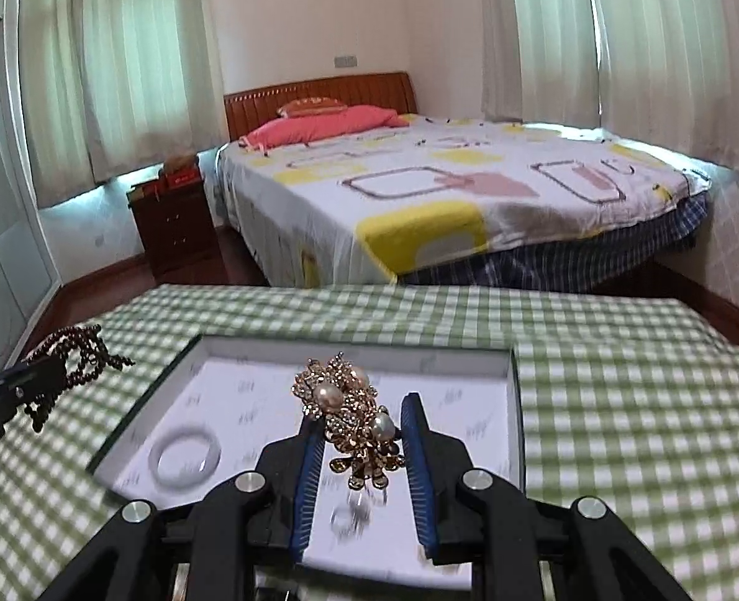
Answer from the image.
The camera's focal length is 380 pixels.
The spot at pixel (x=374, y=266) sits 53.2 cm from the camera.
The spot at pixel (x=82, y=544) has a depth from the camera of 19.4 cm.
Of the spot at pixel (x=155, y=103) and the spot at pixel (x=95, y=421), the lower depth value goes to the spot at pixel (x=95, y=421).
